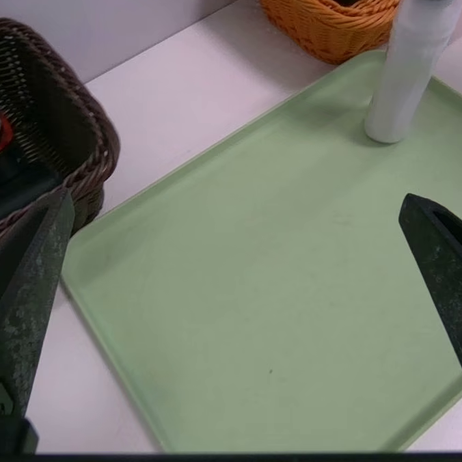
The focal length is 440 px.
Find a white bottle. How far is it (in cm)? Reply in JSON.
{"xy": [422, 23], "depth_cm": 29.0}
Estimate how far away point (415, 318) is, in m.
0.319
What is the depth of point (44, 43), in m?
0.352
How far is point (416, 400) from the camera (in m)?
0.293
